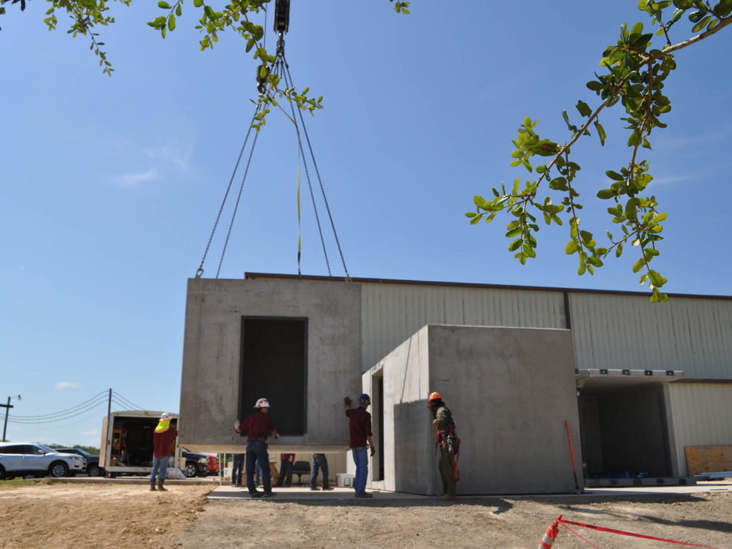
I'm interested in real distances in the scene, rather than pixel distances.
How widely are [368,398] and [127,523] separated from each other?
4504mm

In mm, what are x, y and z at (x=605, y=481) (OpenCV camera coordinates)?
(5106, 4421, 14192)

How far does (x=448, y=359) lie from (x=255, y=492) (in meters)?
3.95

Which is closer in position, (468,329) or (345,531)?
(345,531)

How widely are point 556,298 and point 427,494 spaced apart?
1514cm

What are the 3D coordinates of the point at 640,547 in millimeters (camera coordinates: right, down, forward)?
(2983, 2970, 7236)

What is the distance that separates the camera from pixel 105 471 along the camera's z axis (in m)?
22.4

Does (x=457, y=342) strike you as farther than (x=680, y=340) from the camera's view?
No

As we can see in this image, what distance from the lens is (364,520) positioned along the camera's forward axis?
8.33 m

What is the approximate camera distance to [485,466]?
11310 mm

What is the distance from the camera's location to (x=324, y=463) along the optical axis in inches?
535

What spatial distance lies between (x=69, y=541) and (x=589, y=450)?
16154 millimetres

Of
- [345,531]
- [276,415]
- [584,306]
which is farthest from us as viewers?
[584,306]

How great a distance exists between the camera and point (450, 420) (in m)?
10.5

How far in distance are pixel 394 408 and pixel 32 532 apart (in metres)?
7.63

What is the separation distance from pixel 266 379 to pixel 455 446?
18.0 feet

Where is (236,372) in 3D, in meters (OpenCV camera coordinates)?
(-2.30, 1.74, 11.70)

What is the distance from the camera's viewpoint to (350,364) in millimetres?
11981

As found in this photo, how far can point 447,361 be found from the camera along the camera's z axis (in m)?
11.6

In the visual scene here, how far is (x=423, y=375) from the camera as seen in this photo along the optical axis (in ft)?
38.7

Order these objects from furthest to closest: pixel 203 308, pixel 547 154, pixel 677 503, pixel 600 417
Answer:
pixel 600 417 → pixel 203 308 → pixel 677 503 → pixel 547 154

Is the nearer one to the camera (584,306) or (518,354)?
(518,354)

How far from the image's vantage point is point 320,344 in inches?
471
